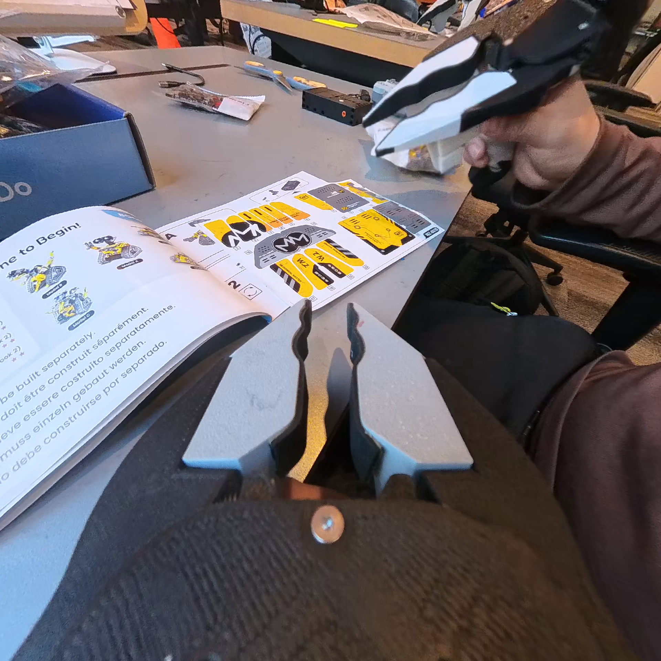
Quick one: depth of pixel (206, 71), in cm?
55.3 centimetres.

depth check: pixel (293, 132) vs pixel (434, 332), which is farther
Pixel (293, 132).

Is it pixel (426, 488) or pixel (553, 108) that's farther from the camera?
Pixel (553, 108).

Work out how far pixel (30, 415) is from the camera's viewpoint. Measure in cm.
11.0 centimetres.

Q: distance between pixel (426, 488) and pixel (30, 415), in cm?
14.8 centimetres.

Range to pixel (517, 405), in cm?
25.1 centimetres.

Distance between pixel (293, 132) and pixel (206, 71) please
Measure in cm.
34.2 centimetres.

